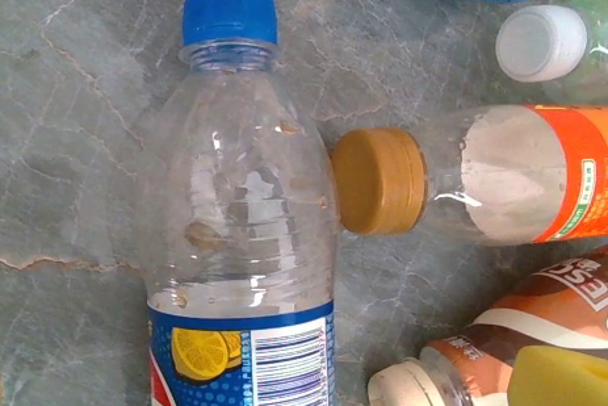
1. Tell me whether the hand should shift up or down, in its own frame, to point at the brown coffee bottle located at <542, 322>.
down
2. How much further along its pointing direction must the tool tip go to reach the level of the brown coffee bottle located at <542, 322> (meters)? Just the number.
0.092
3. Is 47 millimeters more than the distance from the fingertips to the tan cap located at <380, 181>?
Nope.
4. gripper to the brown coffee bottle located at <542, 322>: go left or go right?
right
